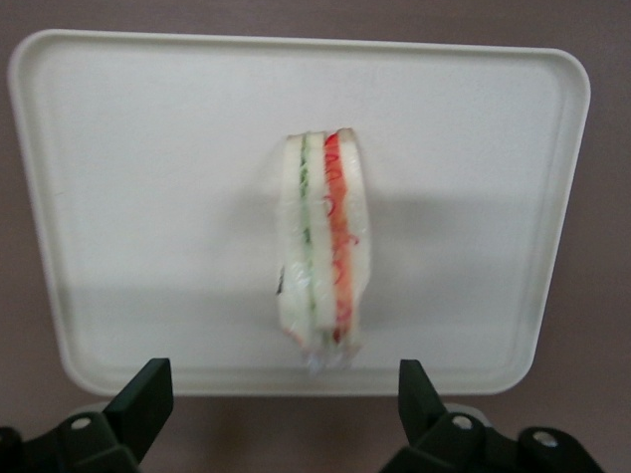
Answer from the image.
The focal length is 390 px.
Along the viewing direction, how far away is point column 420, row 170? Use a full sentence. The estimated depth of point column 420, row 170 from the camera is 28.0 cm.
If you stretched a string from point column 430, row 395 straight to point column 367, row 64, how long would it be? Use a full sentence. A string stretched from point column 430, row 395 to point column 367, row 64 would measure 21.7 cm.
How far off is point column 357, row 203 from point column 380, row 279? Use a full sentence. From point column 380, row 279 to point column 357, row 203 it is 9.3 cm.
